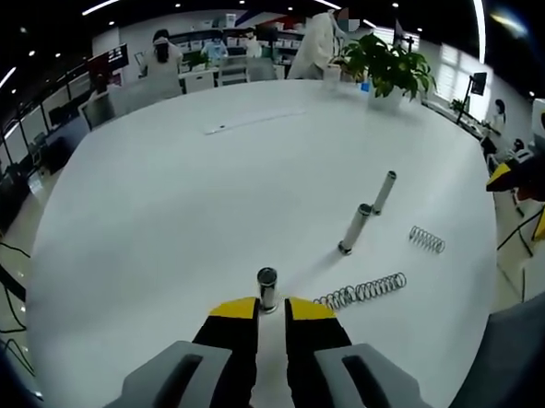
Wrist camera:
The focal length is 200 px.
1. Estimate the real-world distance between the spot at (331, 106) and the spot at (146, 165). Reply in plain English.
About 57.1 cm, straight-line.
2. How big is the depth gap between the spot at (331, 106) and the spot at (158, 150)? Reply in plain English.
23.9 cm more distance.
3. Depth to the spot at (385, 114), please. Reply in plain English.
Its depth is about 60.1 cm.
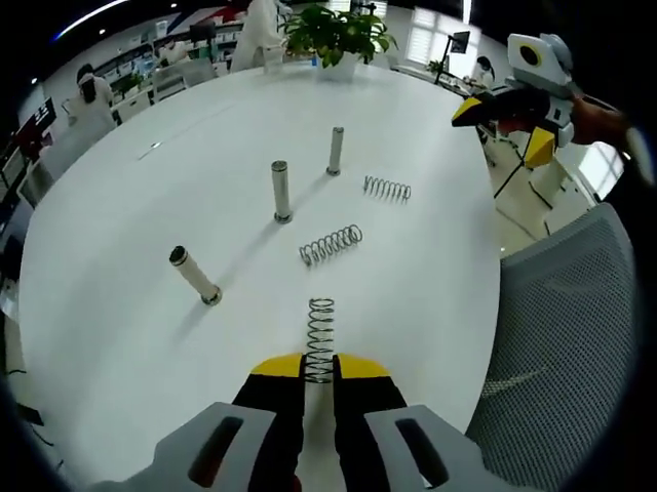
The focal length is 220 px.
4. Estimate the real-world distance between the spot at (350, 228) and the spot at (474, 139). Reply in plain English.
About 53.0 cm, straight-line.
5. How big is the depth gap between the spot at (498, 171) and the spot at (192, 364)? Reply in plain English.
193.2 cm more distance.
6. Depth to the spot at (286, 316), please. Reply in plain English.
Its depth is about 14.5 cm.
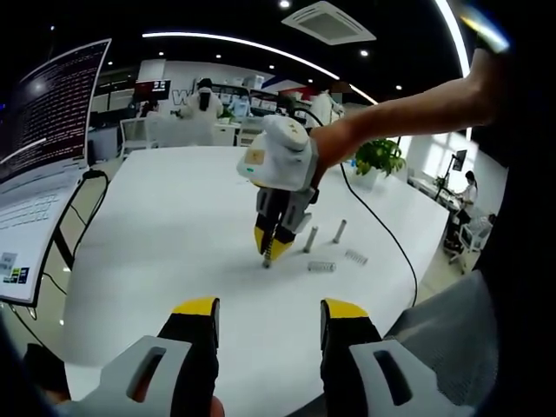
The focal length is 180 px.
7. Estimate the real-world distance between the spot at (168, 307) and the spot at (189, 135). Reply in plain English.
About 128.1 cm, straight-line.
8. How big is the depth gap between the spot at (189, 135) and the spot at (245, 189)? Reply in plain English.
59.2 cm more distance.
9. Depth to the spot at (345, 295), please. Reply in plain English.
Its depth is about 27.7 cm.
